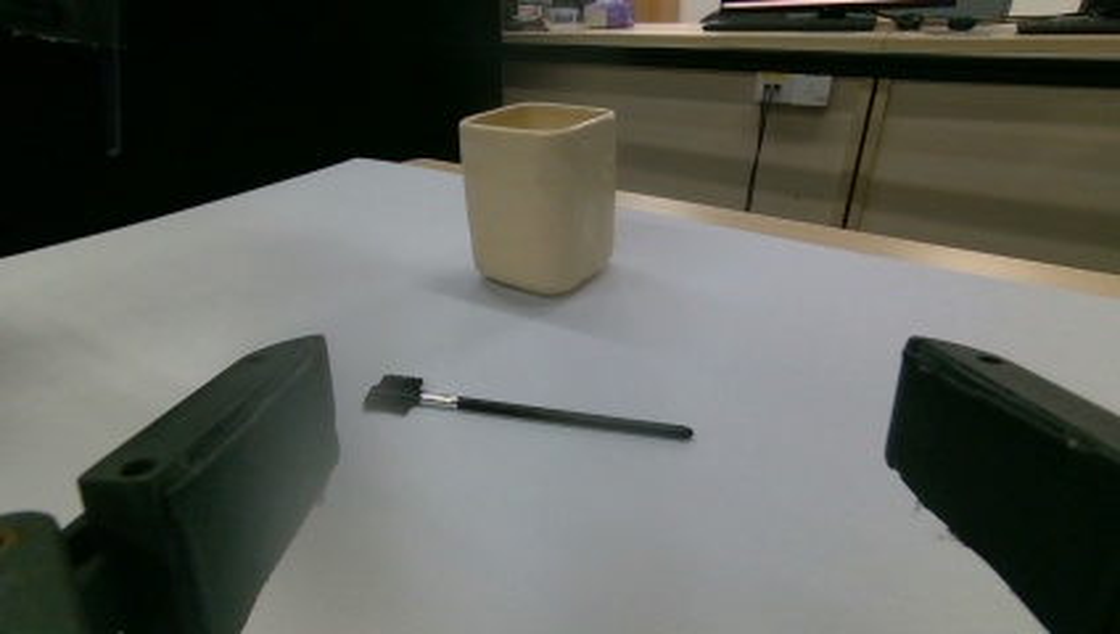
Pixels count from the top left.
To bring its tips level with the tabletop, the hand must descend five inches.
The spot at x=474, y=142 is four inches above the tabletop.
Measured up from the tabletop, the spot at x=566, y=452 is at zero inches.
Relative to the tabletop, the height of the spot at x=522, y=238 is two inches.
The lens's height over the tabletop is seven inches.
